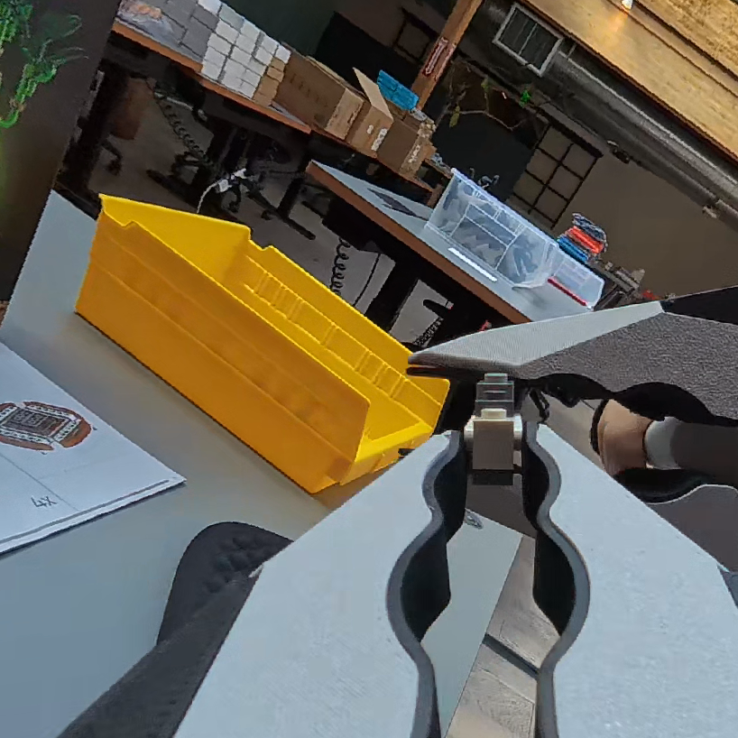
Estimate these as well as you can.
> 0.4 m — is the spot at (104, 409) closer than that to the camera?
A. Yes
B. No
B
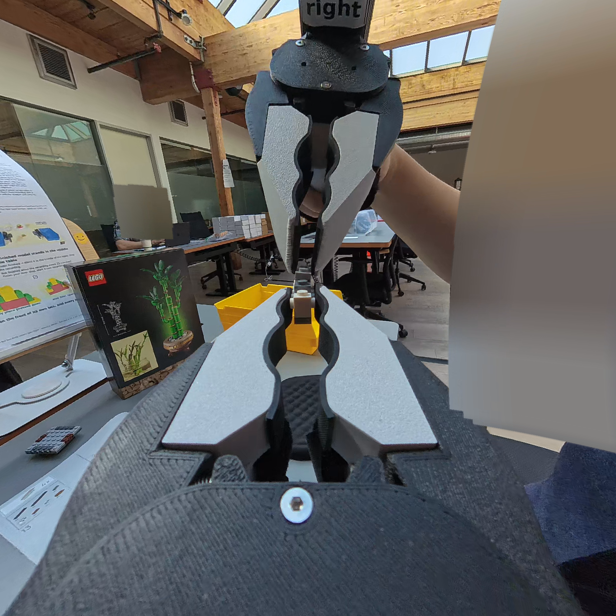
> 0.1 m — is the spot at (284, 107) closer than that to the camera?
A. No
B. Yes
A
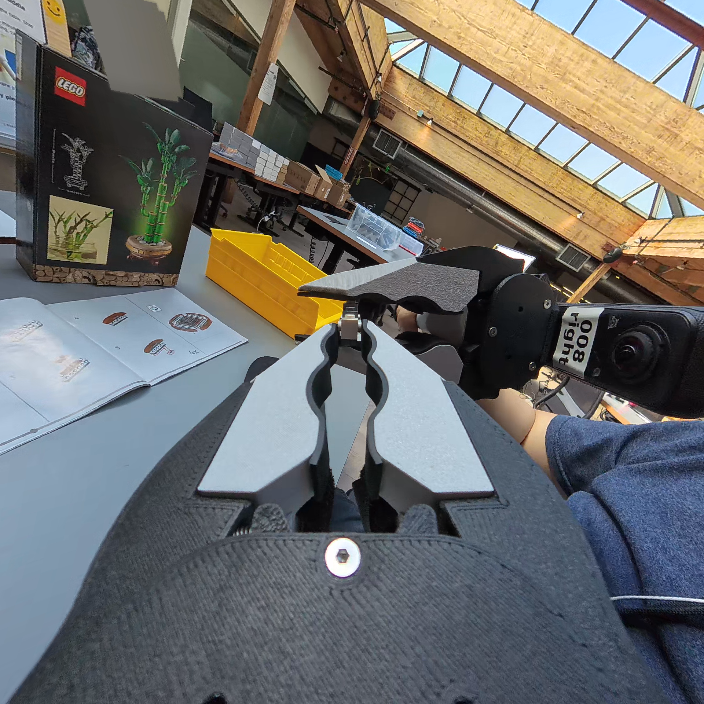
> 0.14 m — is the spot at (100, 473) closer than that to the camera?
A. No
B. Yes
A
